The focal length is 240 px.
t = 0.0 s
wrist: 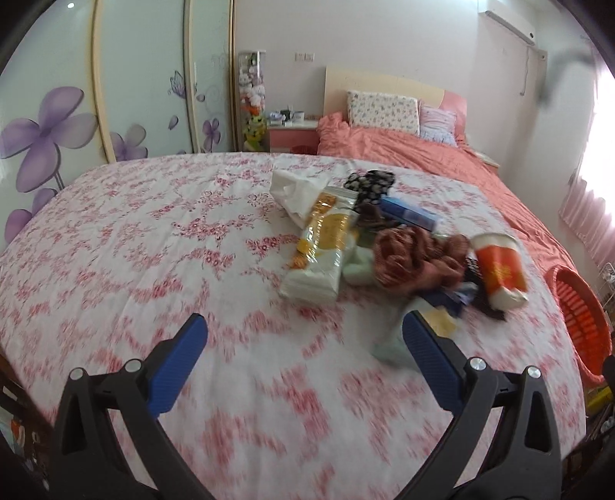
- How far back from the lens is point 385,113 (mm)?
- 1691 millimeters
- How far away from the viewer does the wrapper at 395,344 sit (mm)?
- 163 millimeters
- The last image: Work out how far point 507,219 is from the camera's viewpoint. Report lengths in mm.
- 873 millimeters
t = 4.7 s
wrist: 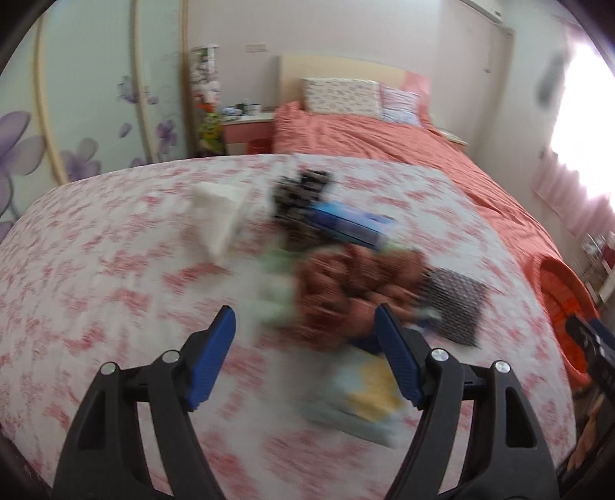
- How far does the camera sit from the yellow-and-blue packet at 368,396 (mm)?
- 122 millimeters
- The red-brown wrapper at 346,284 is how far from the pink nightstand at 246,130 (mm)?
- 1879 millimeters
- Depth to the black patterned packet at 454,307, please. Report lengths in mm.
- 195 millimeters
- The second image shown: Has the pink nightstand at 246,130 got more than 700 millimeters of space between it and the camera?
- yes
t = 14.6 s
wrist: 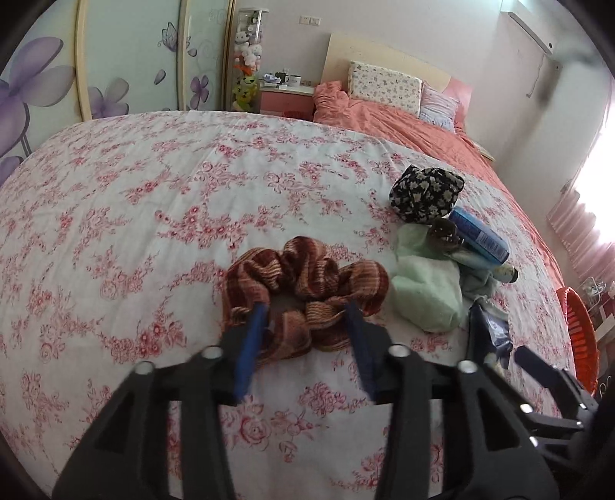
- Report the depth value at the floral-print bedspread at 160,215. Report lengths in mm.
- 180 millimeters
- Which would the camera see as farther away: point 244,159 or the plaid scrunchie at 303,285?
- point 244,159
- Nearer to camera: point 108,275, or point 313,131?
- point 108,275
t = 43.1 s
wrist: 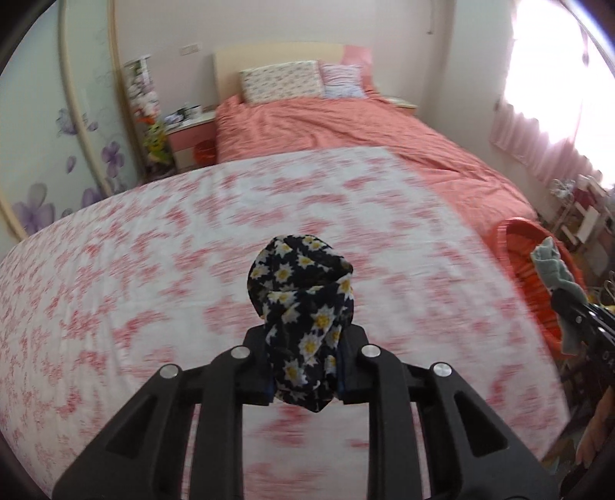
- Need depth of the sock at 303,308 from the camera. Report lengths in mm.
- 79 millimeters
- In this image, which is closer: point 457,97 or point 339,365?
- point 339,365
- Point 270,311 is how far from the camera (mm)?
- 81 millimeters
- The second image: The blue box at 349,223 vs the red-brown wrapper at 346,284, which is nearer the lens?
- the red-brown wrapper
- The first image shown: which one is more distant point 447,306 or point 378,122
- point 378,122
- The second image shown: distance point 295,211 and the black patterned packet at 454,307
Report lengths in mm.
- 185 millimeters
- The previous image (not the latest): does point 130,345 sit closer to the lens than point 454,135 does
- yes
